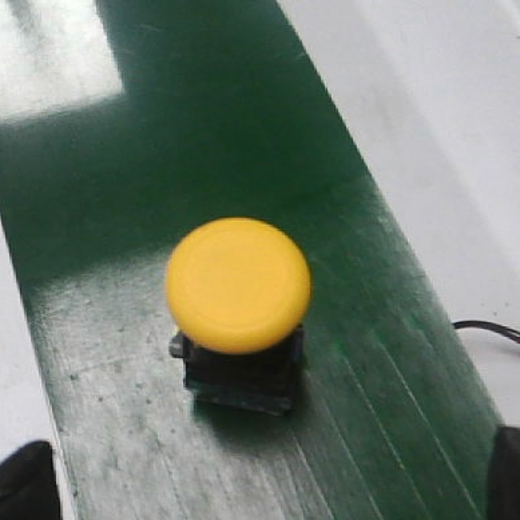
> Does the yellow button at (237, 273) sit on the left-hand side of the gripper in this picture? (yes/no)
yes
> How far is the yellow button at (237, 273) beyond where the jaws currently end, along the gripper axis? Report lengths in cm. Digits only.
5.8
